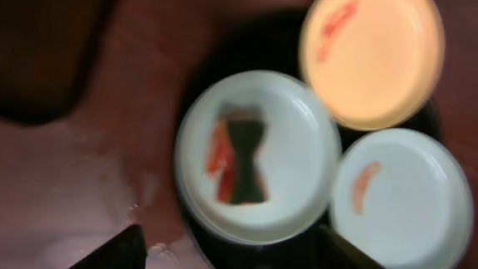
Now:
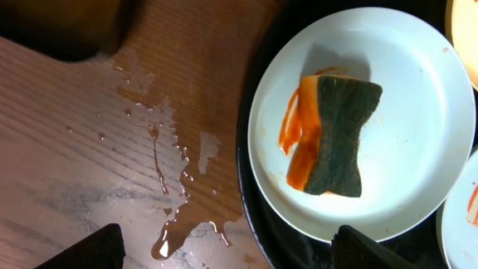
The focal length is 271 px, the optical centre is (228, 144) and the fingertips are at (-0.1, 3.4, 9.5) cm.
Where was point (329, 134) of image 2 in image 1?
[240, 160]
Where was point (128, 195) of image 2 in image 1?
[83, 233]
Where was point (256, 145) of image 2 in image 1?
[188, 176]
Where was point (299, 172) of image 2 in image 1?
[224, 190]
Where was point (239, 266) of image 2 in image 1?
out of view
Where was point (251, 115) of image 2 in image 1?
[181, 154]
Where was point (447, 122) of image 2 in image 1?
[321, 142]
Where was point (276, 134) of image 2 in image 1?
[201, 165]
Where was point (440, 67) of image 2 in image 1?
[308, 107]
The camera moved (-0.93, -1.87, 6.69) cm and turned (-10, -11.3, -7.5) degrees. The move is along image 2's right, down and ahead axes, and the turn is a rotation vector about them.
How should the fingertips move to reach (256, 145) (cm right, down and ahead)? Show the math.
Same point in image 1: (188, 176)
Lens distortion: small
With the camera's turn undone = (188, 176) rotated by (10, 11.3, 7.5) degrees = (241, 127)
Disparity in y = 127 − 145 = -18 px
Pixels from centre = 127 − 144 = -17 px
Depth = (focal length × move down − pixels from centre × move ahead) / disparity = (271 × (-1.87) − (-17) × 6.69) / (-18) = (-506.77 − (-113.73)) / (-18) = -393.04 / (-18) = 21.8 cm
Right of the camera = (x − centre x) × depth / focal length = (256 − 228) × 21.8 / 271 = 2.3 cm
Down from the camera = (y − centre y) × depth / focal length = (145 − 144) × 21.8 / 271 = 0.1 cm
Offset = (right, down, depth) − fingertips = (2.3, 0.1, 21.8) − (-0.1, 3.4, 9.5) = (2.4, -3.3, 12.3) cm
Between the fingers? no
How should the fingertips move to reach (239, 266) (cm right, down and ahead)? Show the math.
Same point in image 1: out of view, so can't triangulate
Estimated depth ≈ 23.8 cm
Right of the camera = (x − centre x) × depth / focal length = (239 − 228) × 23.8 / 271 = 1.0 cm
Down from the camera = (y − centre y) × depth / focal length = (266 − 144) × 23.8 / 271 = 10.7 cm
Offset = (right, down, depth) − fingertips = (1.0, 10.7, 23.8) − (-0.1, 3.4, 9.5) = (1.1, 7.3, 14.3) cm
Between the fingers? no
